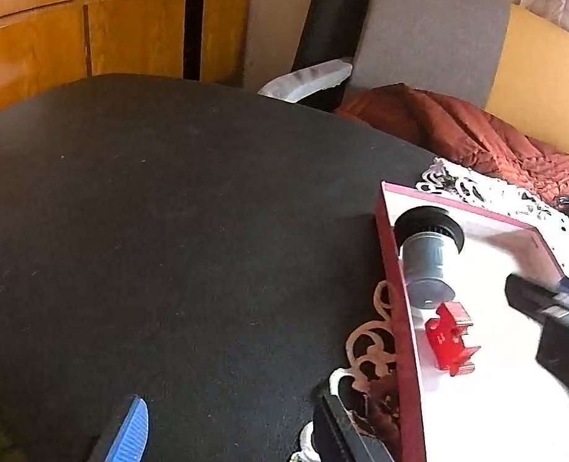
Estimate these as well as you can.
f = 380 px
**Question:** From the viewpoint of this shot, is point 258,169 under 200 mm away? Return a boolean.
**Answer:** False

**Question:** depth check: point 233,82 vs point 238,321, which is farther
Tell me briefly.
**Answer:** I think point 233,82.

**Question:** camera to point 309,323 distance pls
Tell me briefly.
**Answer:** Roughly 242 mm.

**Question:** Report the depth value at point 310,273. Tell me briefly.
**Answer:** Roughly 280 mm.

